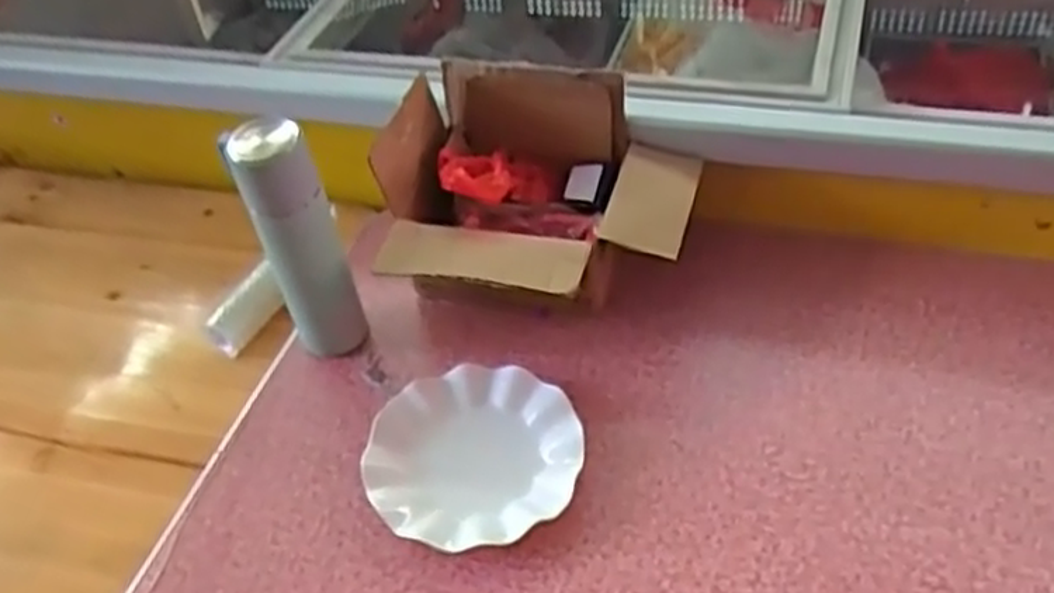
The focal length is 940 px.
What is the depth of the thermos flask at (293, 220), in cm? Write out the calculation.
Opposite edges: (249, 119), (348, 352)
Real size ≈ 22.7 cm
Size in pixels = √((348 - 249)² + (352 - 119)²) = 253 px
Distance = focal length · real size / size in pixels = 940 · 22.7 / 253 = 84.3 cm
